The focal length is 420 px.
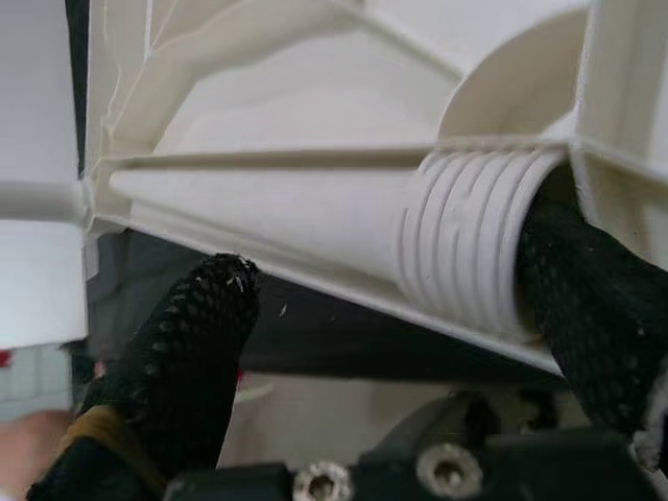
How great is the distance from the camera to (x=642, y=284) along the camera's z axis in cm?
6.0

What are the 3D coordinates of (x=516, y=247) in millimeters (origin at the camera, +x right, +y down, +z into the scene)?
(33, 1, 77)

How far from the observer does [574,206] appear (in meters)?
0.08

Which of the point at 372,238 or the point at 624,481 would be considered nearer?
the point at 624,481

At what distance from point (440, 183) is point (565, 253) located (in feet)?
0.09

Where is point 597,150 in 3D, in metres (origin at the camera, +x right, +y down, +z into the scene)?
(0.048, -0.017, 0.077)

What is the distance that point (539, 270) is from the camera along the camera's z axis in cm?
7.4

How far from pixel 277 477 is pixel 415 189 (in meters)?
0.06

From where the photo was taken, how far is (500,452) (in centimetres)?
5.3

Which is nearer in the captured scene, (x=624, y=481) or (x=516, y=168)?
(x=624, y=481)

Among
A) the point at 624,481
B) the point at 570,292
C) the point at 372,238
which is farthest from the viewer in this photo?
the point at 372,238

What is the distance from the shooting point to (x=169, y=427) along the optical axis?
0.06 metres

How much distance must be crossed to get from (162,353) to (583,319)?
65 millimetres

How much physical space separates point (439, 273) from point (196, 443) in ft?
0.17

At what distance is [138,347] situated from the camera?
0.07 metres

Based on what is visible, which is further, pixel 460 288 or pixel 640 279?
pixel 460 288

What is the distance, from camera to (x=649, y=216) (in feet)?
0.28

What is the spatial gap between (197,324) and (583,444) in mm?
60

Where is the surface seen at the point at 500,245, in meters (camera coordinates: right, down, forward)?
(0.030, 0.001, 0.076)

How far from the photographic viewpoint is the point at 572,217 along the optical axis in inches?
2.91

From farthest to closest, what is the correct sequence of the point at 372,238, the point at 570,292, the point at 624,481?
the point at 372,238
the point at 570,292
the point at 624,481

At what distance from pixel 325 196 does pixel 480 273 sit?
0.05m

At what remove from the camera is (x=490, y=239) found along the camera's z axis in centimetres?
7.7
